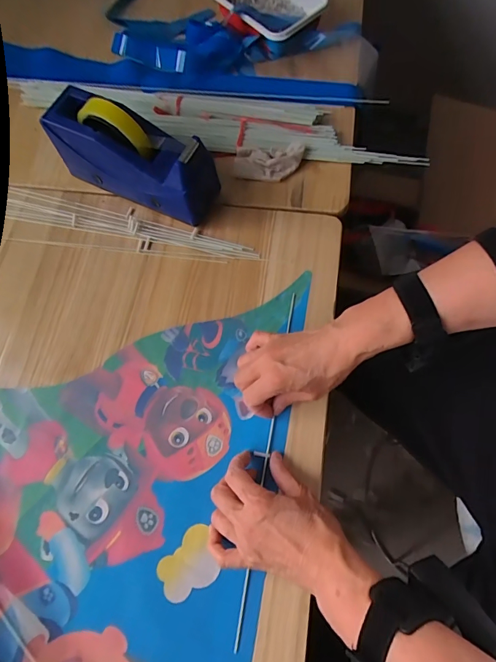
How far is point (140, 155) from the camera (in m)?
0.460
